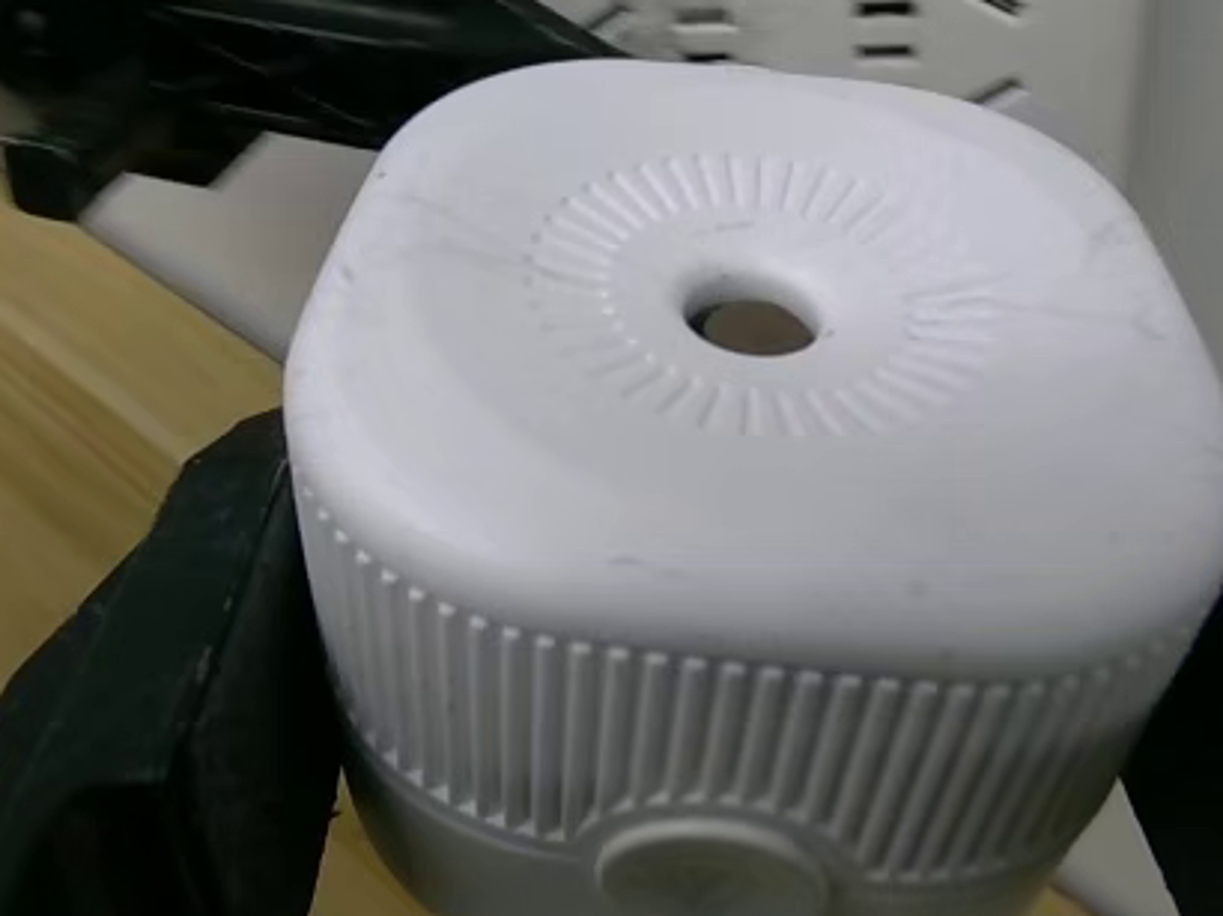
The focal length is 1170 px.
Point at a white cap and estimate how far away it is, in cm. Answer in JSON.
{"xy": [753, 666], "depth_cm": 5.9}
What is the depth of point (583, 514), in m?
0.060
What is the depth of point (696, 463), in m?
0.063
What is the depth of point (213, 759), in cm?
6.2
